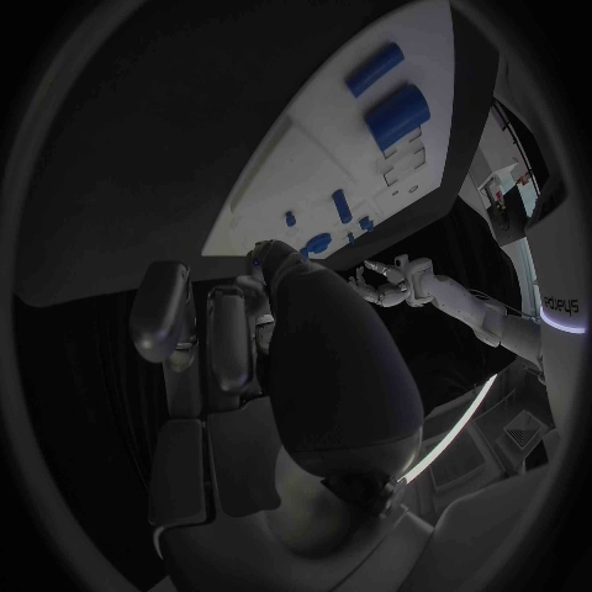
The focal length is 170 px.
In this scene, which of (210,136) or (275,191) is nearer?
(210,136)

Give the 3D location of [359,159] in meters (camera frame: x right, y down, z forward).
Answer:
(0.083, -0.134, 0.168)

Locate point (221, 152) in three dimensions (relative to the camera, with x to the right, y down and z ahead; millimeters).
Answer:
(-61, -100, 117)

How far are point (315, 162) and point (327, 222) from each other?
160mm

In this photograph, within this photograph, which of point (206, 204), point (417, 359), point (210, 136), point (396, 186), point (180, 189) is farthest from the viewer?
point (417, 359)

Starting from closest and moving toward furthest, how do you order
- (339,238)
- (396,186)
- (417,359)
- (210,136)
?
(210,136)
(396,186)
(339,238)
(417,359)

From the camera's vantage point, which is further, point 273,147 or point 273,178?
point 273,178

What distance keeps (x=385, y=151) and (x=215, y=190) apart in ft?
0.637

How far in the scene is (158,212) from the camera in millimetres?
136

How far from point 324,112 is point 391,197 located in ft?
0.766

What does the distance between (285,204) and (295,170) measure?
0.046m

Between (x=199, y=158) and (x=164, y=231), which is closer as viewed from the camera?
(x=199, y=158)

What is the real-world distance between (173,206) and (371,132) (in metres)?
0.204

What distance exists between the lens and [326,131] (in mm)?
124

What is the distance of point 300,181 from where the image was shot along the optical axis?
162 mm

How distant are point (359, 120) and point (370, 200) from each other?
0.548 feet

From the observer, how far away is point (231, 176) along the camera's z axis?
0.146 metres

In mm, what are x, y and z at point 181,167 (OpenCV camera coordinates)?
(-96, -90, 110)

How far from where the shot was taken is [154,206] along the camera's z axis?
0.128 m

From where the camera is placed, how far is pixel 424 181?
0.240 meters

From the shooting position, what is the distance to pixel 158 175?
0.104m

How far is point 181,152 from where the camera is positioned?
99mm

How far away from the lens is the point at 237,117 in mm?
96
